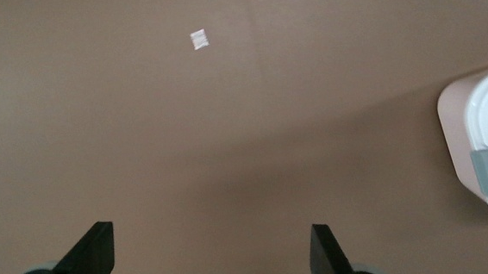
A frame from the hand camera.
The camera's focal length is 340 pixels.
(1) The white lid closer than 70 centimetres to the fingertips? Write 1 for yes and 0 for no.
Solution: 1
